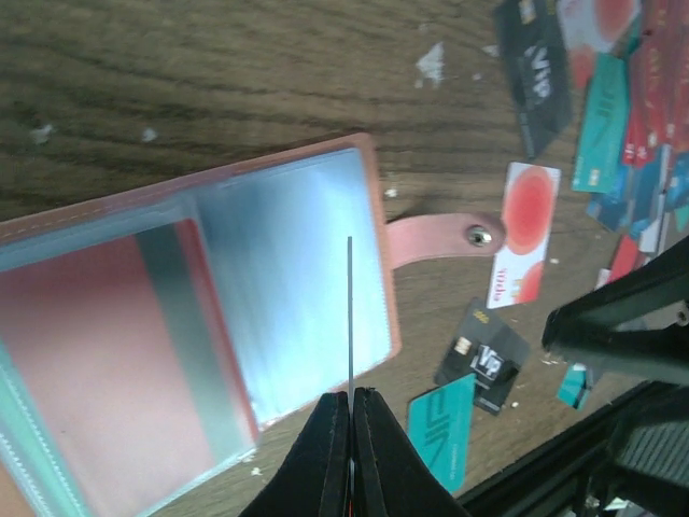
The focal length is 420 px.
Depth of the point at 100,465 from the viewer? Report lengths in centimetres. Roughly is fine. 12 cm
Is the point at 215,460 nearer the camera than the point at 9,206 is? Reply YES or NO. NO
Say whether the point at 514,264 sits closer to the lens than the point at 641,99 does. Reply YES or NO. YES
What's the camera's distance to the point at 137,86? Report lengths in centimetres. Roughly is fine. 12 cm
